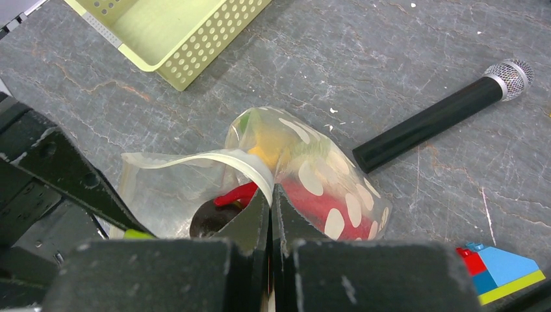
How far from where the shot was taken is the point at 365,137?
0.38 m

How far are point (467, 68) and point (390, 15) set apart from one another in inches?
5.18

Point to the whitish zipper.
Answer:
(227, 159)

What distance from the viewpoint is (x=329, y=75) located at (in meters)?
0.40

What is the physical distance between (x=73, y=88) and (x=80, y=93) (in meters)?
0.02

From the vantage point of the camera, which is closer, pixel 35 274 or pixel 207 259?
pixel 207 259

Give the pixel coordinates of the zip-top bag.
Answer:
[325, 175]

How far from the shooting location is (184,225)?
1.239 feet

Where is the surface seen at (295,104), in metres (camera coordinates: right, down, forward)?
(0.031, -0.074, 0.398)

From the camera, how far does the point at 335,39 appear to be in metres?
0.41

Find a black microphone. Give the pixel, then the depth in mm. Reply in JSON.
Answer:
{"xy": [442, 117], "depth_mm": 338}

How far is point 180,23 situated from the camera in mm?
446

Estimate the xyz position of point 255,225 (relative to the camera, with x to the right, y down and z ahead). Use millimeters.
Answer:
(-6, 22, 89)

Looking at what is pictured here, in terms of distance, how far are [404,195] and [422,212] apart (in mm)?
29

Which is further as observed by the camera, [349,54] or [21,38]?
[21,38]

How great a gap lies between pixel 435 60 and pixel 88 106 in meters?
0.52

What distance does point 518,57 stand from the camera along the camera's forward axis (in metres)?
0.38

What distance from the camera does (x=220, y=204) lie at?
0.26m

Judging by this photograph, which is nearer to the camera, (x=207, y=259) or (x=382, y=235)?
(x=207, y=259)

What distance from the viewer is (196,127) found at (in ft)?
1.34
